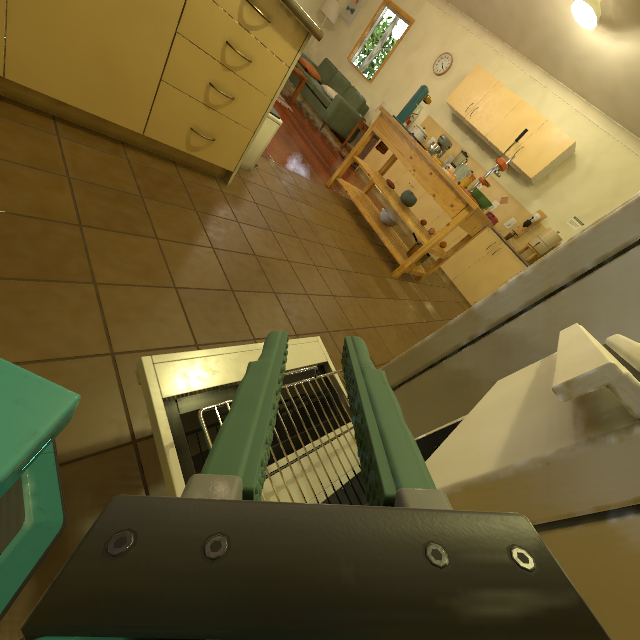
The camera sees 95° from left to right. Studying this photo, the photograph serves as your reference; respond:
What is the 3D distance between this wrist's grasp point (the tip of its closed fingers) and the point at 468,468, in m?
0.155

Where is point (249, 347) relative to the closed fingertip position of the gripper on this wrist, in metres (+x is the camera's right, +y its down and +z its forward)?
(-0.177, 0.055, 0.580)

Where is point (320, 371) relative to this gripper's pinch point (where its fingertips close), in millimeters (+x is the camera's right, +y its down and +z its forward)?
(4, 146, 750)

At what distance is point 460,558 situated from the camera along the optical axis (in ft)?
0.163

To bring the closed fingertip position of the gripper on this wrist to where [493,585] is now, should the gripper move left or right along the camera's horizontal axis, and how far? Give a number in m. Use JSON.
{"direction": "right", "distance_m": 0.030}

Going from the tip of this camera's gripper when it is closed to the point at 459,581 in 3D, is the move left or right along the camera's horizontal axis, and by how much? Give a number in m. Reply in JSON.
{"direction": "right", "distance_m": 0.025}

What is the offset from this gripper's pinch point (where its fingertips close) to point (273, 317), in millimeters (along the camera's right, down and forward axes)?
(-212, -27, 1184)

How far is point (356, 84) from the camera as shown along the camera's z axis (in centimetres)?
568.1

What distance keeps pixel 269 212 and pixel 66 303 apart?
139.0cm

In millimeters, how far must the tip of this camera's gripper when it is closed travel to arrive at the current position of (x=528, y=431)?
184

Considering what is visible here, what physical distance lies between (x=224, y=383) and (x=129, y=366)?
1.225 ft

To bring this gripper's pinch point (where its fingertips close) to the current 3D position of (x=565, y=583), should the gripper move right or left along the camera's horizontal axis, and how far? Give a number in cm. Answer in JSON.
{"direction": "right", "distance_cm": 4.2}

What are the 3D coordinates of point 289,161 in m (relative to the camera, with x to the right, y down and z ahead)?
(-0.308, -1.598, 2.953)

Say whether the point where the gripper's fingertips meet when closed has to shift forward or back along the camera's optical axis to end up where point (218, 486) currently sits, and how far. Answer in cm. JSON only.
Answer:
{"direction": "back", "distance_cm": 10.1}

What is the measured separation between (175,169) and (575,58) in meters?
4.590

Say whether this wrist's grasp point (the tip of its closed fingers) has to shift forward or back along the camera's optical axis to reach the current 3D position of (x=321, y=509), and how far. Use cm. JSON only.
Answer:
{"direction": "back", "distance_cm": 11.2}

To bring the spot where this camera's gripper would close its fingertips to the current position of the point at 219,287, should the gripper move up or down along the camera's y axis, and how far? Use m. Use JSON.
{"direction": "up", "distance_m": 0.153}

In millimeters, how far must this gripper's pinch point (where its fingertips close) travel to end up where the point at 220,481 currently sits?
104

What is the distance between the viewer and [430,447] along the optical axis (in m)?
0.713

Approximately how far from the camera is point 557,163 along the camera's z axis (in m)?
3.733
